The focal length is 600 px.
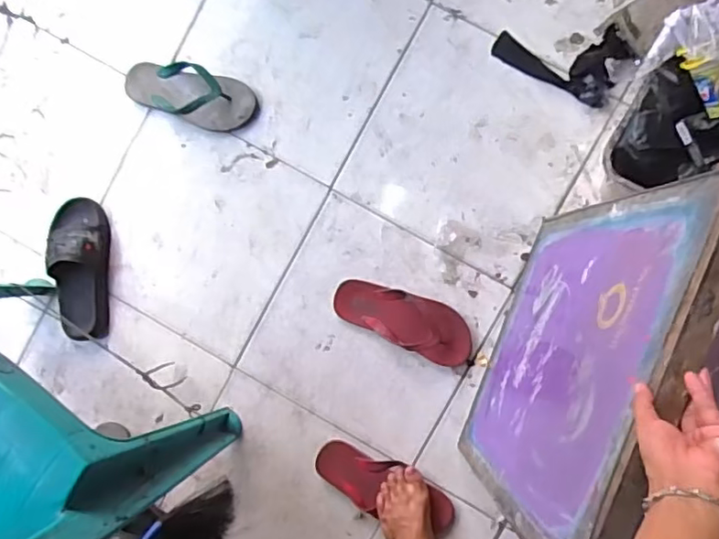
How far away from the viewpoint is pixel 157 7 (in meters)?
1.179

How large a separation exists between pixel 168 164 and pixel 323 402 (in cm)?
53.8

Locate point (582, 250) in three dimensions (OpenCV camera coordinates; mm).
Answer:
(317, -25, 834)

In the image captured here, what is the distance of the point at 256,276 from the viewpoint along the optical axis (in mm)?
1152

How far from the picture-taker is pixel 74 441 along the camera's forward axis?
0.771m

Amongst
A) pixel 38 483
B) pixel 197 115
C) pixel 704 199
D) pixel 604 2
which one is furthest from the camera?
pixel 197 115

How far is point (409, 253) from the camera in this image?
1121mm

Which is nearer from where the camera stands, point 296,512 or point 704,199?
point 704,199

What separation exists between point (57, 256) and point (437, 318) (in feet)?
2.314

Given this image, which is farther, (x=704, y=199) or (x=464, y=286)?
(x=464, y=286)

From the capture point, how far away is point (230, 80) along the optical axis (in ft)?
3.800

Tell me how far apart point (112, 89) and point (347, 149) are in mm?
457

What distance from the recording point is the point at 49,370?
3.854ft

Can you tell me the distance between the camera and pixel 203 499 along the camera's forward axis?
3.741 ft

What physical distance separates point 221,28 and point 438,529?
1007mm

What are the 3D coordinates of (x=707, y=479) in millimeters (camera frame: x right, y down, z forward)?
(268, 162, 430)

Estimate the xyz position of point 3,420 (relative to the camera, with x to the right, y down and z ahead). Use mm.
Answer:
(-441, 191, 757)

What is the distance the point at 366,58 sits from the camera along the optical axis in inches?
44.67

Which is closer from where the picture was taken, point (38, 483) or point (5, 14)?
point (38, 483)

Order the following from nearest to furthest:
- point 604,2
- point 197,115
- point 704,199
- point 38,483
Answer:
point 704,199
point 38,483
point 604,2
point 197,115

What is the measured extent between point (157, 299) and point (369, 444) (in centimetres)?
49.7

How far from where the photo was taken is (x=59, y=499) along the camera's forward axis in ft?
2.427

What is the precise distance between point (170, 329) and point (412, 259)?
1.601 ft
